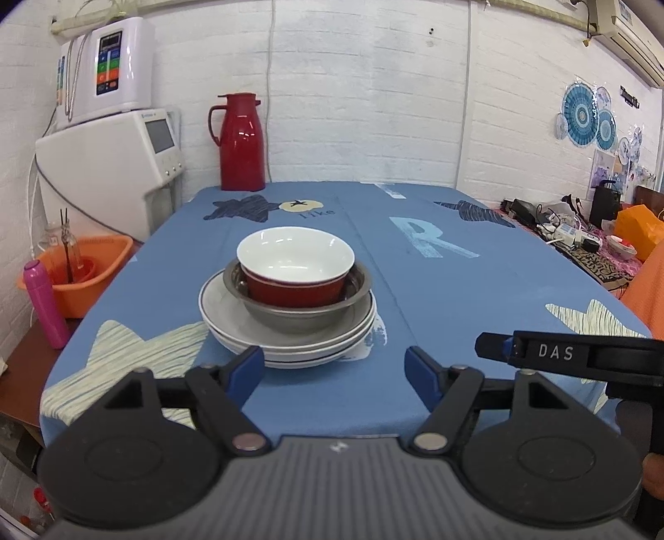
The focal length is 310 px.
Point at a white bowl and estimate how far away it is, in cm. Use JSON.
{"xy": [301, 256], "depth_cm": 32.8}
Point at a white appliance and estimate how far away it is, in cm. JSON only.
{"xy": [116, 165], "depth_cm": 62.0}
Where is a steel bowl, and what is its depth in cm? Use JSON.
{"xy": [284, 319], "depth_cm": 26.0}
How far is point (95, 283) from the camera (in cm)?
51.0
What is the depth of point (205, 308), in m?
0.270
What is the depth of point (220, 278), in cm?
32.1
